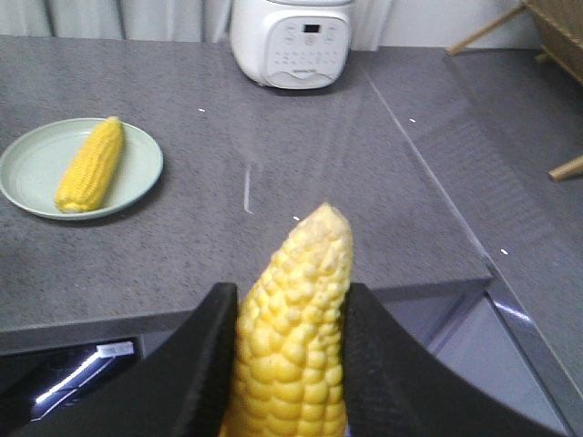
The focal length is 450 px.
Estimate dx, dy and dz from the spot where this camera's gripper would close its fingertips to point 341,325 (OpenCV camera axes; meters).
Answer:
(0.011, -0.002, -0.017)

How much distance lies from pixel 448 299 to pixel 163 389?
649mm

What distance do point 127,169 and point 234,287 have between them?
551 mm

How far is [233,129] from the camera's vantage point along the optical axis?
74.4 cm

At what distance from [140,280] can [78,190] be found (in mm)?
134

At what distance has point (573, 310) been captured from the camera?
572mm

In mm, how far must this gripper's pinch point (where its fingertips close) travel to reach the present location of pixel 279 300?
19

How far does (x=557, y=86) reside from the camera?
3.353ft

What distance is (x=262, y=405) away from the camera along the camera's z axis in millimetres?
97

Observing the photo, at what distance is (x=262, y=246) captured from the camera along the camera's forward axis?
57.7 cm

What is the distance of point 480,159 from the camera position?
2.565ft

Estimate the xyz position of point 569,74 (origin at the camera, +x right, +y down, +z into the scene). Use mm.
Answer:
(665, -314, 1082)

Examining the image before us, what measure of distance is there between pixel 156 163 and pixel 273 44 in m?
0.29

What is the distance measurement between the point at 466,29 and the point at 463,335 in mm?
736

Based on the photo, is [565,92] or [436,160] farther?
[565,92]

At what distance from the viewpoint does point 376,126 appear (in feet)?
2.67

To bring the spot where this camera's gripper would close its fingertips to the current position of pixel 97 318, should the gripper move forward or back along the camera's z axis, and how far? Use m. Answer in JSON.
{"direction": "forward", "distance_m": 0.356}

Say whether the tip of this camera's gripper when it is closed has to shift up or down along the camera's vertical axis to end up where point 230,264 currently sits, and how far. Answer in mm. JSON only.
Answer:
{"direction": "down", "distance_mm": 43}

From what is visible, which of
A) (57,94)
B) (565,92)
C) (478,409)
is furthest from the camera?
(565,92)

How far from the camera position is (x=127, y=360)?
577mm

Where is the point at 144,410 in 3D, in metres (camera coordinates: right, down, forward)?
(-0.020, 0.029, 0.063)

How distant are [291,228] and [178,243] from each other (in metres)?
0.15

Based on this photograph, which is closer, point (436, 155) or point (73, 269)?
point (73, 269)

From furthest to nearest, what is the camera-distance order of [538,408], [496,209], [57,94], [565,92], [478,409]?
1. [565,92]
2. [57,94]
3. [496,209]
4. [538,408]
5. [478,409]

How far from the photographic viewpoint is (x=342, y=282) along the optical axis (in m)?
0.11

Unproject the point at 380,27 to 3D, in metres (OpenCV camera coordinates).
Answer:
(0.196, -0.391, 0.993)

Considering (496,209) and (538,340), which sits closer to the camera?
(538,340)
